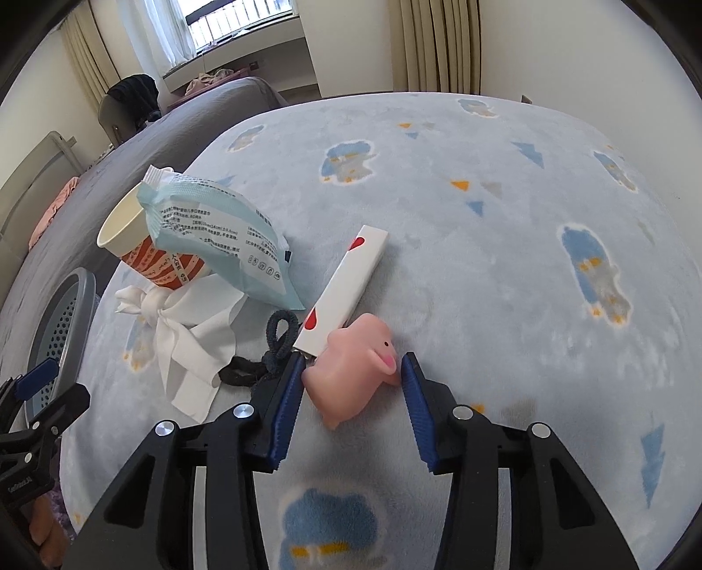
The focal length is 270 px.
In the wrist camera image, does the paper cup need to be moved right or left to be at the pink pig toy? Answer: right
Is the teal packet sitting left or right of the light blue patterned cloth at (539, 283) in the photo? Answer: left
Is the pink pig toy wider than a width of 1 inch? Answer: yes
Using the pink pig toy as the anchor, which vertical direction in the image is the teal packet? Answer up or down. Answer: up
